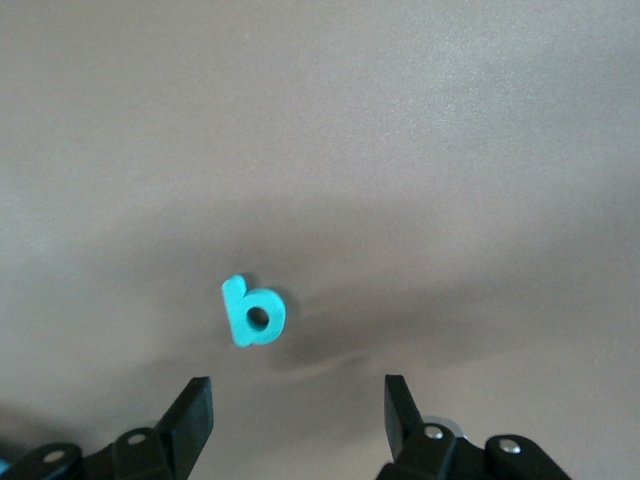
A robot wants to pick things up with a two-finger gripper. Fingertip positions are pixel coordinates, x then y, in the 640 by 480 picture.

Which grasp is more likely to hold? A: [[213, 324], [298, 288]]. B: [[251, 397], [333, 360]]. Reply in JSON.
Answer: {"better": "A", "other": "misses"}

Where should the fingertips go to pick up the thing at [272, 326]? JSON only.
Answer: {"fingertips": [[207, 315], [308, 296]]}

